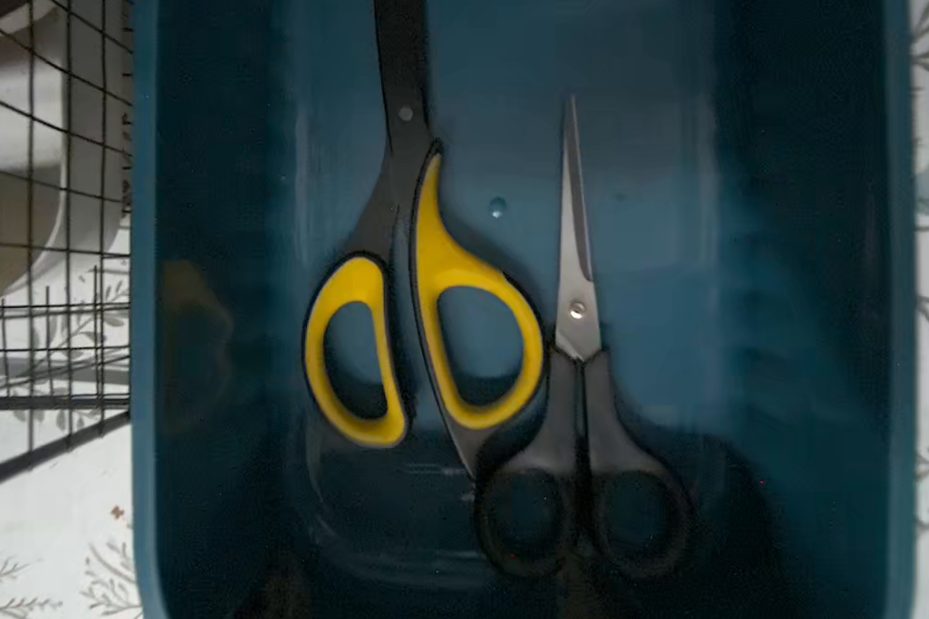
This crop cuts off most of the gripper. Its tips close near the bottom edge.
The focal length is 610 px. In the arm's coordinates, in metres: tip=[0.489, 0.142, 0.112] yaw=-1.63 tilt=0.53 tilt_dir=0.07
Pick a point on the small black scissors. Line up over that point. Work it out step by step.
Small black scissors: pixel (577, 423)
Going straight down, the gripper lands at: (483, 443)
Offset right in the picture: about 0.029 m
Offset up in the picture: about 0.007 m
Picture right, in the arm's axes = (cos(yaw), sin(yaw)) = (cos(-1.63), sin(-1.63)) = (-0.059, -0.998)
Picture up, in the arm's axes = (-sin(yaw), cos(yaw)) = (0.998, -0.059)
Move = offset right * picture right + offset up * picture up = 0.029 * (-0.059, -0.998) + 0.007 * (0.998, -0.059) = (0.005, -0.029) m
Goal = tip + move = (0.489, 0.142) + (0.005, -0.029) = (0.494, 0.113) m
Length of the move = sqrt(0.005^2 + (-0.029)^2) = 0.029 m
Lined up before moving (within 0.02 m)? 0.029 >= 0.02, so no
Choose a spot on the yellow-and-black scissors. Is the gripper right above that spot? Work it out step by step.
Yellow-and-black scissors: pixel (417, 272)
Going straight down, the gripper lands at: (483, 443)
Offset right in the picture: about -0.020 m
Offset up in the picture: about 0.049 m
Picture right, in the arm's axes = (cos(yaw), sin(yaw)) = (cos(-1.63), sin(-1.63)) = (-0.059, -0.998)
Picture up, in the arm's axes = (-sin(yaw), cos(yaw)) = (0.998, -0.059)
Move = offset right * picture right + offset up * picture up = -0.020 * (-0.059, -0.998) + 0.049 * (0.998, -0.059) = (0.050, 0.017) m
Goal = tip + move = (0.489, 0.142) + (0.050, 0.017) = (0.539, 0.159) m
Length of the move = sqrt(0.050^2 + 0.017^2) = 0.053 m
Lined up (within 0.02 m)? 0.053 >= 0.02, so no
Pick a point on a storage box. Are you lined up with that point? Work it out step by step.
Storage box: pixel (811, 180)
Going straight down, the gripper lands at: (483, 443)
Offset right in the picture: about 0.084 m
Offset up in the picture: about 0.071 m
Picture right, in the arm's axes = (cos(yaw), sin(yaw)) = (cos(-1.63), sin(-1.63)) = (-0.059, -0.998)
Picture up, in the arm's axes = (-sin(yaw), cos(yaw)) = (0.998, -0.059)
Move = offset right * picture right + offset up * picture up = 0.084 * (-0.059, -0.998) + 0.071 * (0.998, -0.059) = (0.066, -0.088) m
Goal = tip + move = (0.489, 0.142) + (0.066, -0.088) = (0.555, 0.054) m
Length of the move = sqrt(0.066^2 + (-0.088)^2) = 0.110 m
Lined up (within 0.02 m)? 0.110 >= 0.02, so no
